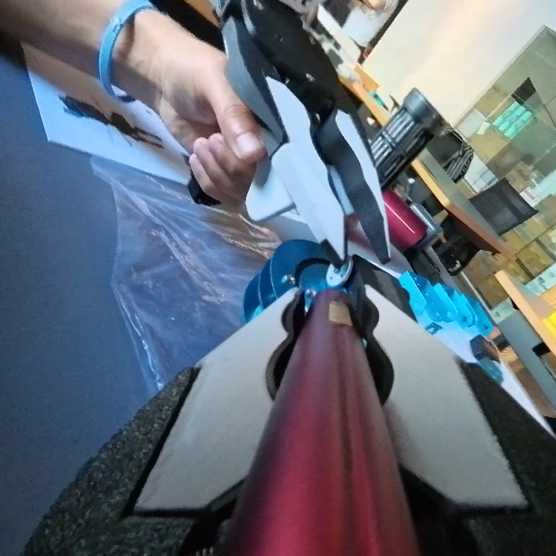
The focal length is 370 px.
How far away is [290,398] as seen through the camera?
69 mm

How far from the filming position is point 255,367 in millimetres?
93

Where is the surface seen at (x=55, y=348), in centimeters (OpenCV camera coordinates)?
(-9.9, 3.5, 18.5)

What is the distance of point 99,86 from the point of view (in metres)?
0.38

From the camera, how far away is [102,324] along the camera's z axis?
20.7 centimetres

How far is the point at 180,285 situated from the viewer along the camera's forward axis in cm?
26.0

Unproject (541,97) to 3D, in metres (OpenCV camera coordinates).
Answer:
(3.154, -2.093, 4.286)

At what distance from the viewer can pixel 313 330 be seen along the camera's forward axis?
9.9 cm

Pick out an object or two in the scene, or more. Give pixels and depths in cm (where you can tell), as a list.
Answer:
- clear plastic bag (180, 259)
- red electric screwdriver (324, 508): 4.5 cm
- printed sheet (85, 115): 33.7 cm

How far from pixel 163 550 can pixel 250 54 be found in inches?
8.46

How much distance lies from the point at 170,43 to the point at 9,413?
0.24m

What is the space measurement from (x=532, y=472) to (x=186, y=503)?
0.06 m

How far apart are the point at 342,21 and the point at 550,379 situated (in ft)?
13.09

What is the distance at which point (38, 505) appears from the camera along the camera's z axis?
0.453 ft

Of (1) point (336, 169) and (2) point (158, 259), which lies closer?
(1) point (336, 169)

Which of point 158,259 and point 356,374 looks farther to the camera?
point 158,259

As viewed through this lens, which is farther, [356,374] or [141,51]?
[141,51]

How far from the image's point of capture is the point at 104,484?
67mm
